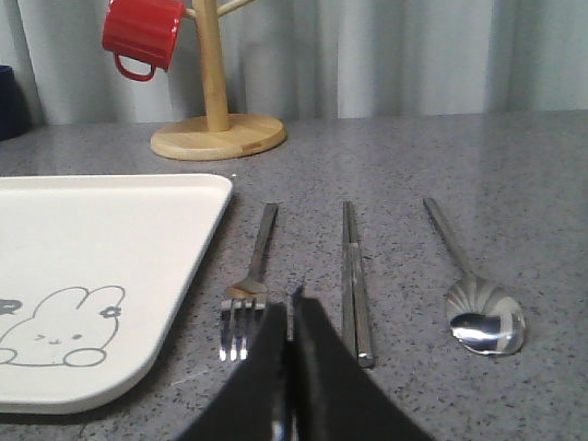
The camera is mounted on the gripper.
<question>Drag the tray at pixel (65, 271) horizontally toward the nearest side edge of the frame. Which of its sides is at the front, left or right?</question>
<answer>Left</answer>
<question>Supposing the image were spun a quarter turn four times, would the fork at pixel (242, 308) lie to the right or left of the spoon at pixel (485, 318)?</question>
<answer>Left</answer>
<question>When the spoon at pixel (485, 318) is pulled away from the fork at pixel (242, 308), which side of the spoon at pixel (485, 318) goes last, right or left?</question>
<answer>Left</answer>
